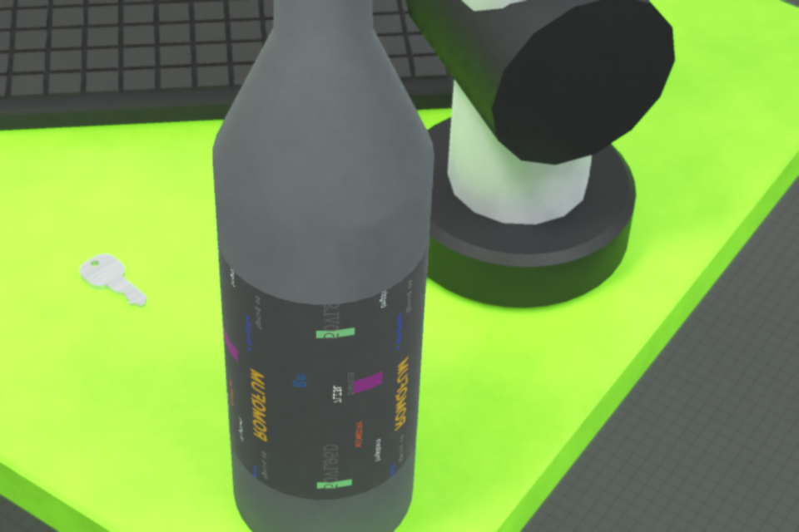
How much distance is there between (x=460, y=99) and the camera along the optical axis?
0.741 meters

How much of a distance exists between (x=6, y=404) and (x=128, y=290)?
0.270ft

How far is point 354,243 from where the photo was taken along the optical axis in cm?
54.9

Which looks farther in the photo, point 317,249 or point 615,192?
point 615,192

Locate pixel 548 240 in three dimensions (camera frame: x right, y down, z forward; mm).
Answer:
(68, -12, 759)

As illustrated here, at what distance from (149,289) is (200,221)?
0.051 meters

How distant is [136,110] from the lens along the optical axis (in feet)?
2.797

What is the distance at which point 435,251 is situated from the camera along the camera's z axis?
2.519 feet

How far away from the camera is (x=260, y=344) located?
59.1 centimetres

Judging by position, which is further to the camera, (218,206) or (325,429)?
(325,429)

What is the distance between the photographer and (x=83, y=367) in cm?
74.2

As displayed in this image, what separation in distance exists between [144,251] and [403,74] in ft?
0.566

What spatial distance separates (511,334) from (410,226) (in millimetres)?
213

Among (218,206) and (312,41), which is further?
(218,206)

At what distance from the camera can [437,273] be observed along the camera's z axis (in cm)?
77.6

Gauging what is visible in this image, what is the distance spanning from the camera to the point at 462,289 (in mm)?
772

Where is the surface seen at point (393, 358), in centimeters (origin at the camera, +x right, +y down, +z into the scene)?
(-0.2, 3.4, 60.3)

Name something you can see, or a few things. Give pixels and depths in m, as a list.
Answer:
- key (111, 278): 0.778 m
